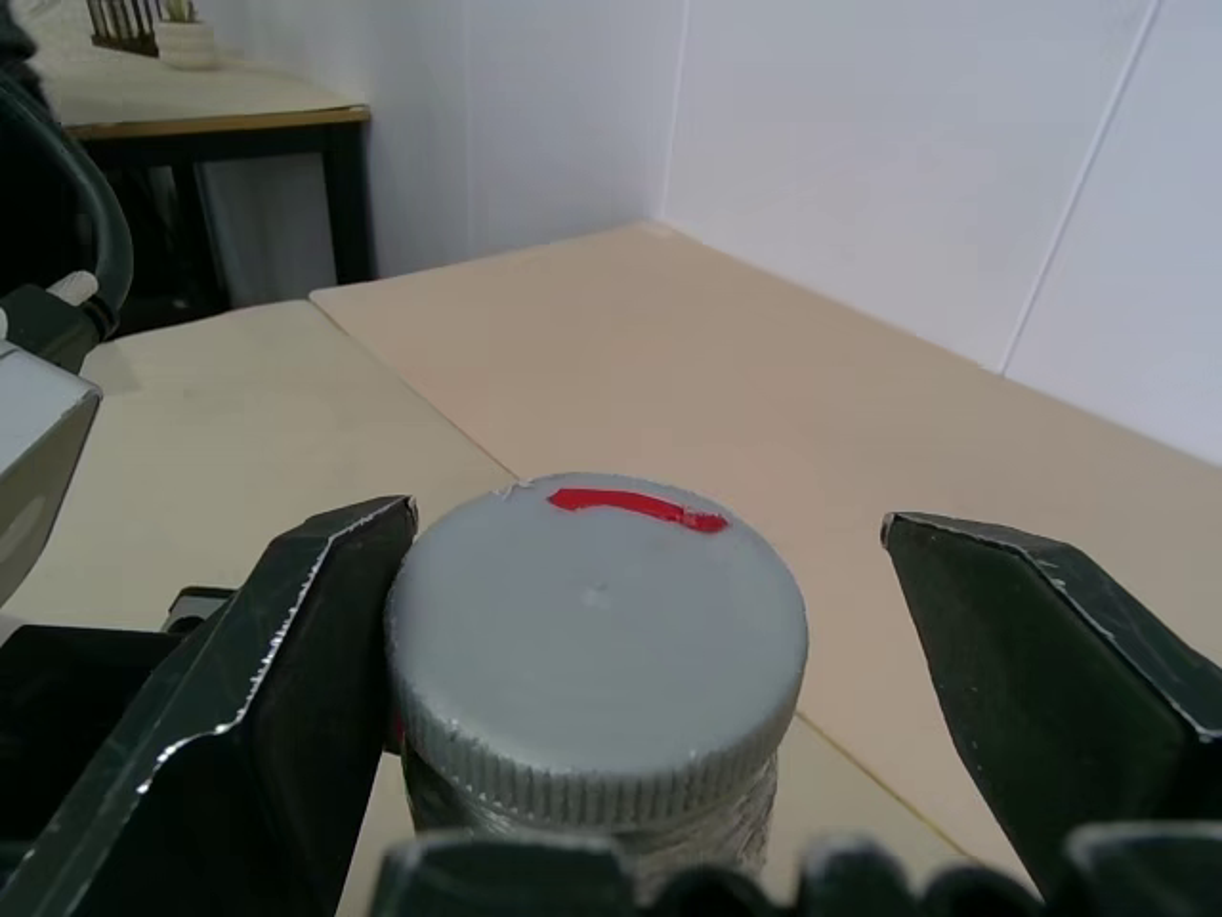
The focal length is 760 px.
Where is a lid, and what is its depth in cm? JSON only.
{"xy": [596, 633], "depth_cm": 7.7}
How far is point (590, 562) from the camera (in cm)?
8.3
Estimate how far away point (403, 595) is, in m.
0.078
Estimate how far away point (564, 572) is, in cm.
8.1
